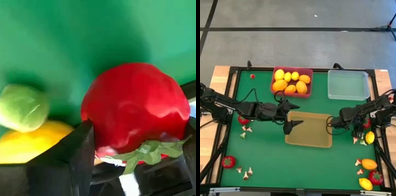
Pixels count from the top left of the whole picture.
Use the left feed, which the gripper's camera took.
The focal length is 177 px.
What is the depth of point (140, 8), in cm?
9.9
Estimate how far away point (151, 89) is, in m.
0.092
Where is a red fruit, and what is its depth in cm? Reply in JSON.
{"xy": [136, 106], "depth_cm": 8.8}
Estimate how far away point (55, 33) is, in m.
0.097
